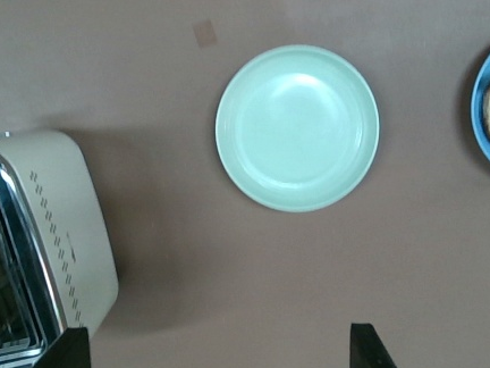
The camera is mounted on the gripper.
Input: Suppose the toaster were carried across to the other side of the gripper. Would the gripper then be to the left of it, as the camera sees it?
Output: Yes.
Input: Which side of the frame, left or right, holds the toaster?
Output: Left.
